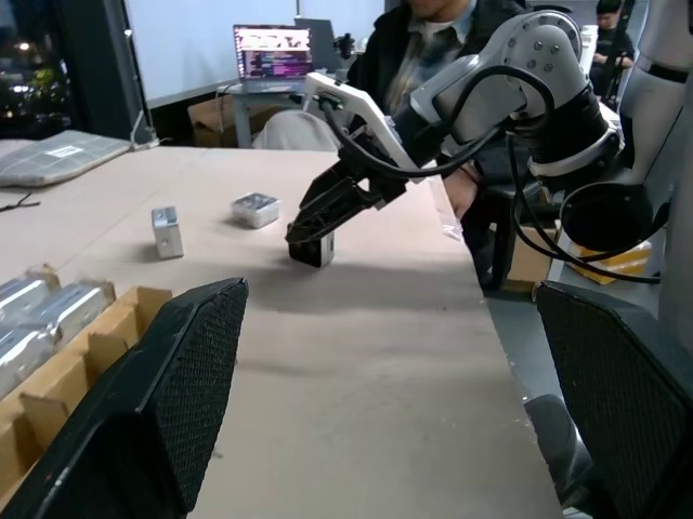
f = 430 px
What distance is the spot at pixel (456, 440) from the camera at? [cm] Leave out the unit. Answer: 23
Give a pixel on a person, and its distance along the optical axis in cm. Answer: (432, 32), 96 cm
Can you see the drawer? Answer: no
